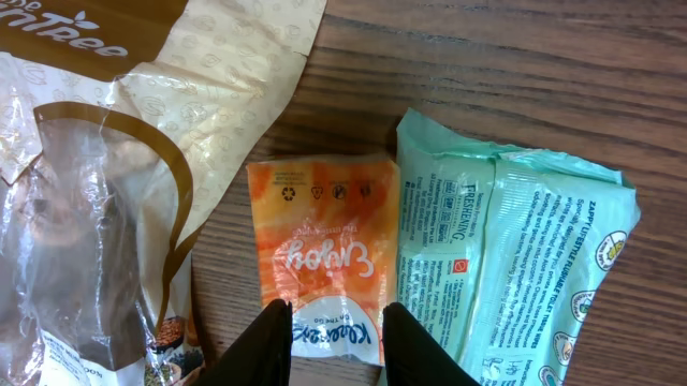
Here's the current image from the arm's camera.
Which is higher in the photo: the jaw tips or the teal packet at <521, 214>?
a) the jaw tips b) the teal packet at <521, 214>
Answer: b) the teal packet at <521, 214>
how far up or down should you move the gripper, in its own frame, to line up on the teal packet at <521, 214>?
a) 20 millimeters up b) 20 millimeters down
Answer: a) 20 millimeters up
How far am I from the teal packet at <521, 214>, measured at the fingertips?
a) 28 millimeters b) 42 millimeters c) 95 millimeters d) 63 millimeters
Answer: d) 63 millimeters
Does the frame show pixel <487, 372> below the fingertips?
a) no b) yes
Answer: b) yes
